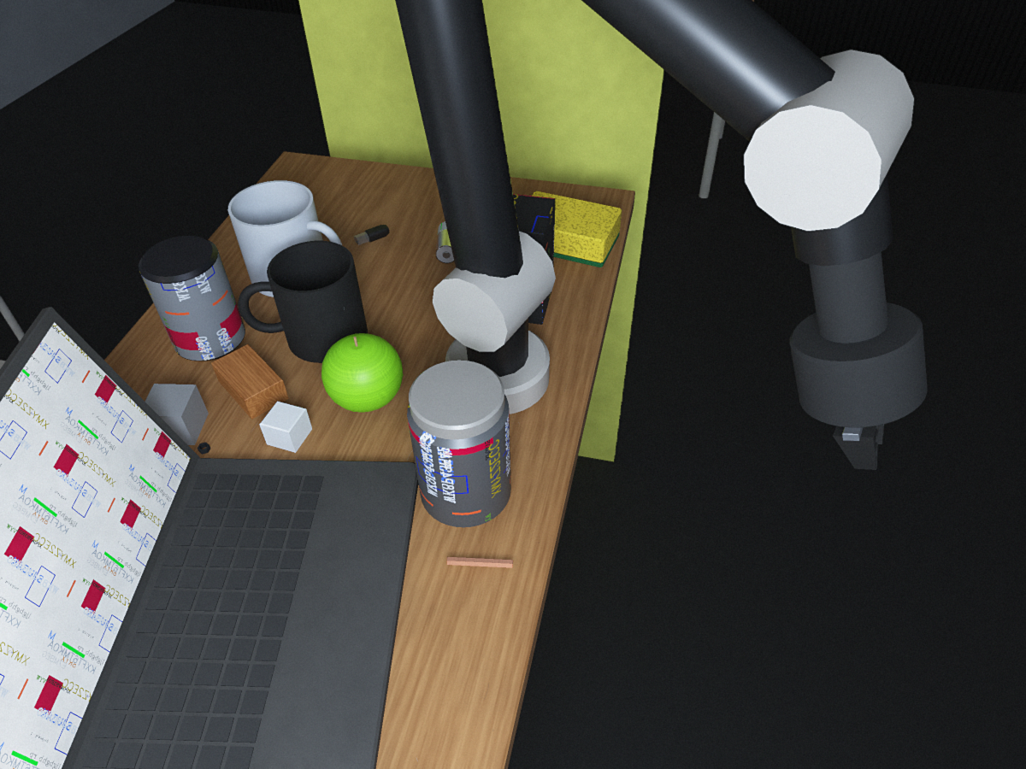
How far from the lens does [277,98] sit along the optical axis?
287.7cm

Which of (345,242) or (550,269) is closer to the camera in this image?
(550,269)

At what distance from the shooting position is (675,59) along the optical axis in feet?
1.50

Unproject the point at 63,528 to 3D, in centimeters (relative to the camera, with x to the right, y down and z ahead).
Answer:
(-31.6, 10.1, 54.5)

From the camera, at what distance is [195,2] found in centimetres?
355.7

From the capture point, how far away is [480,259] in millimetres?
639

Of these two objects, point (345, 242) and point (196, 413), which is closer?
point (196, 413)

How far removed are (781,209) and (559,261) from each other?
1.497ft

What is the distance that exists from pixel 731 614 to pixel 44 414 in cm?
119.9

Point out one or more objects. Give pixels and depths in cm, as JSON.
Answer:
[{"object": "laptop", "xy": [183, 584], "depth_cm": 60.7}]

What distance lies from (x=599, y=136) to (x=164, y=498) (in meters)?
0.80

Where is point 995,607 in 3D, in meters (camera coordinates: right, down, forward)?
(0.882, 0.408, 1.414)

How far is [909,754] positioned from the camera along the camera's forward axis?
1.24 metres

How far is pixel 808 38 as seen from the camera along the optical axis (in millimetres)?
2903

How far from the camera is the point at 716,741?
1.26m

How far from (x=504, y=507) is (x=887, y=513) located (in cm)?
118.2

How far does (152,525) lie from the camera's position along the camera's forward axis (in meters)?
0.63

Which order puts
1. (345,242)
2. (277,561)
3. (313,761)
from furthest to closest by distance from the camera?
(345,242) > (277,561) > (313,761)
